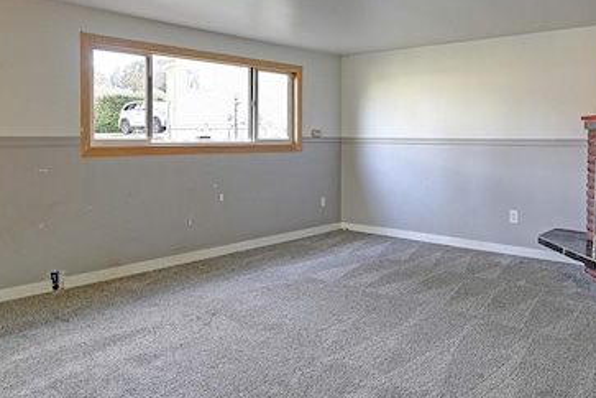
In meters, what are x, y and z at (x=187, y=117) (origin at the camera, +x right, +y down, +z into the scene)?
(-1.09, -0.84, 5.11)

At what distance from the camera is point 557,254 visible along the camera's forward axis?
478 cm

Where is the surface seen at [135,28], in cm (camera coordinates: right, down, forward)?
(-145, -155, 454)

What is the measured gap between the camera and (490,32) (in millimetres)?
4734

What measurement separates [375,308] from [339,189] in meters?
3.11

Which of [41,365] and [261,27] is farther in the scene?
[261,27]

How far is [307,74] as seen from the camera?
6.09 meters

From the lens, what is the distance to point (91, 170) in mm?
4457

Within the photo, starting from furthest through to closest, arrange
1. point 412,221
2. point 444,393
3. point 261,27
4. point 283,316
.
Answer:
1. point 412,221
2. point 261,27
3. point 283,316
4. point 444,393

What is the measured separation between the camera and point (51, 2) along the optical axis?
160 inches

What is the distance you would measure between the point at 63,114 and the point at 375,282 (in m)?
2.93

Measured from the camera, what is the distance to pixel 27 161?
13.5 ft

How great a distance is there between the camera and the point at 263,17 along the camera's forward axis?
14.2 ft

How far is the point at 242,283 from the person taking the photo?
4.36 meters

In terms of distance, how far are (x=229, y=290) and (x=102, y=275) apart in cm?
118

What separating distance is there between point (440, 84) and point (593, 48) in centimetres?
166

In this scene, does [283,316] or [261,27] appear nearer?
[283,316]

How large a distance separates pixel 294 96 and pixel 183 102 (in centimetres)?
151

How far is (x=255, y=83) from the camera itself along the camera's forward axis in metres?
5.65

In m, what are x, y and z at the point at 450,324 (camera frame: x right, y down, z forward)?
(1.02, 0.82, 3.30)

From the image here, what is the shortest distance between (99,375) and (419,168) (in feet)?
13.3

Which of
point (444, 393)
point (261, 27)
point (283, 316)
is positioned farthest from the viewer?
point (261, 27)

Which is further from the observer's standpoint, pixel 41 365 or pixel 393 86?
pixel 393 86
